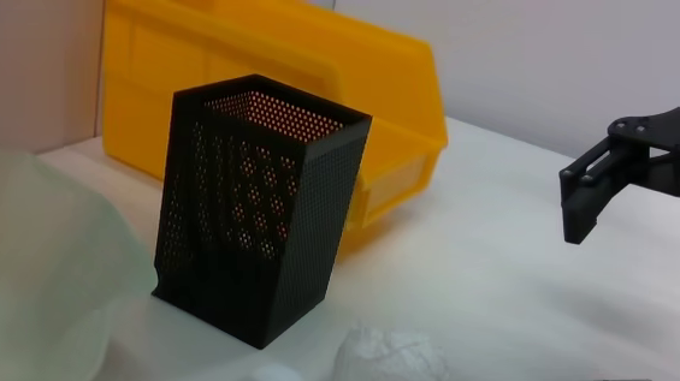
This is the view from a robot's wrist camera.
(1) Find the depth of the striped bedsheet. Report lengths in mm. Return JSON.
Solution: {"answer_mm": null}
(2) Is the pen holder small enough across to fit a 50 millimetres opening? Return JSON.
Solution: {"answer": false}
